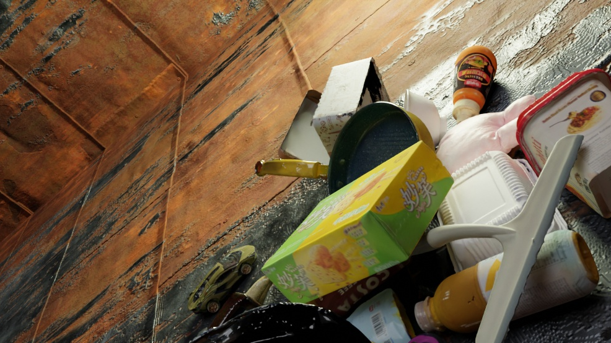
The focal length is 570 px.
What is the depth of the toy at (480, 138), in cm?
77.9
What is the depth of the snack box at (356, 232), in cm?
69.1
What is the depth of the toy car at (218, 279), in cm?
101.9
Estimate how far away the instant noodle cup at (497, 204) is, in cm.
68.5
